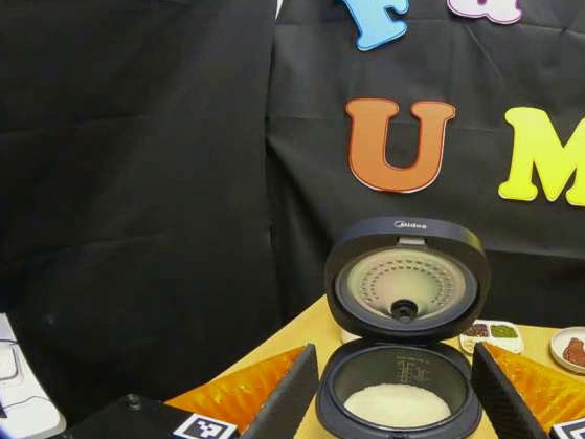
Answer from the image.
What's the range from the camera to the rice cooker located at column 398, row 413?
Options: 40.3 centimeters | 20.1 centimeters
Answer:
40.3 centimeters
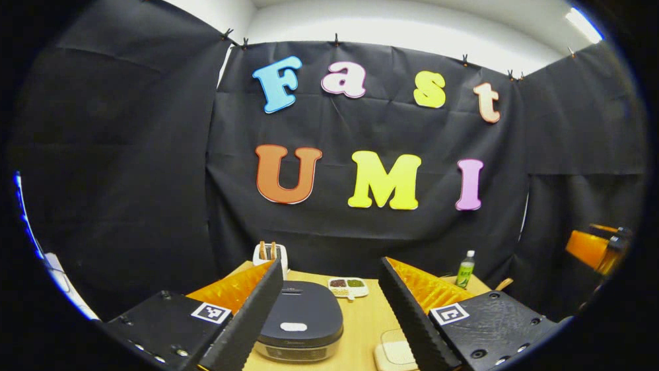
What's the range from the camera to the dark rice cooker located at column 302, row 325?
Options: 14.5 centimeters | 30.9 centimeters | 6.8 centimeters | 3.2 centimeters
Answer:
30.9 centimeters
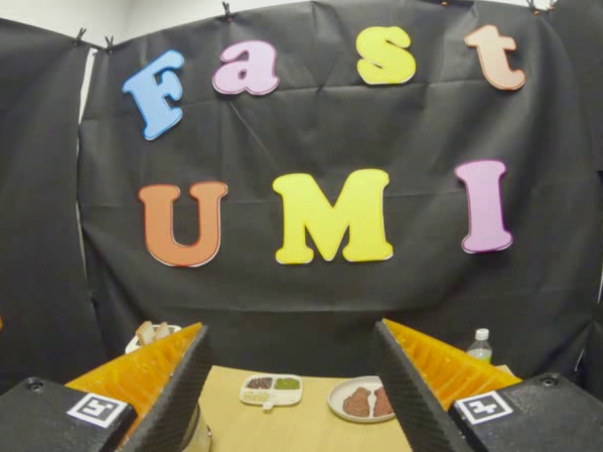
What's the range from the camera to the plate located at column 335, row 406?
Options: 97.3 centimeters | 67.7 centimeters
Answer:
67.7 centimeters
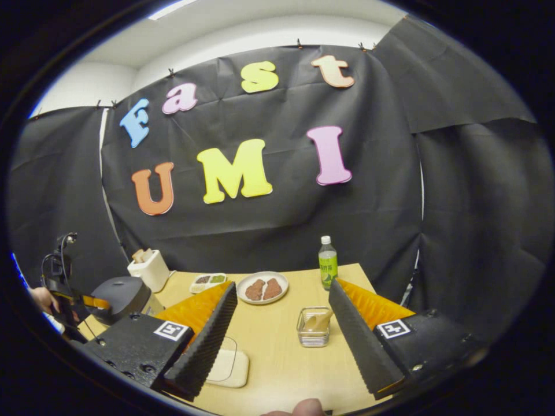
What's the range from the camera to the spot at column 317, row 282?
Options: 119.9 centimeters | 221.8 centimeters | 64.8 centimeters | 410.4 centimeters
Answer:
64.8 centimeters
